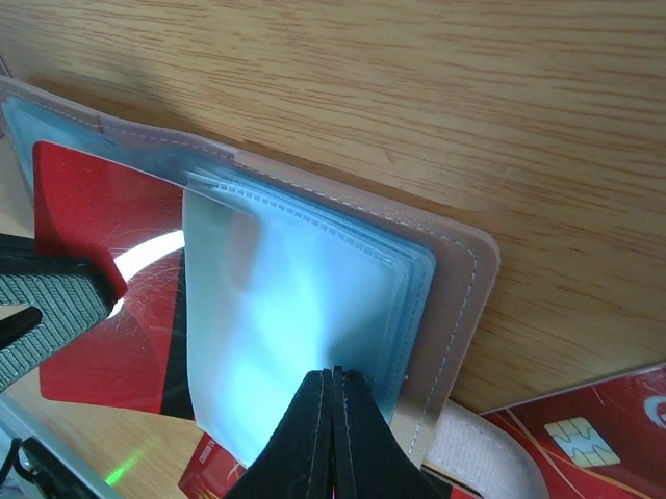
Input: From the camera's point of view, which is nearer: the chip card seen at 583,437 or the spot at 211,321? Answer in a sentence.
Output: Of the chip card seen at 583,437 and the spot at 211,321, the one in front from the camera's view is the chip card seen at 583,437.
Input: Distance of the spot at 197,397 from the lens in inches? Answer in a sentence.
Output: Looking through the camera, the spot at 197,397 is about 5 inches away.
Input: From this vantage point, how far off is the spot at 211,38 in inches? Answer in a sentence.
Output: The spot at 211,38 lies at roughly 3 inches from the camera.
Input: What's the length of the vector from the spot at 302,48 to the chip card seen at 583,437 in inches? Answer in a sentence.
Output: The real-world distance between the spot at 302,48 and the chip card seen at 583,437 is approximately 3 inches.
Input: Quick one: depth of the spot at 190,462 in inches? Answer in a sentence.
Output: The distance between the lens and the spot at 190,462 is 8 inches.
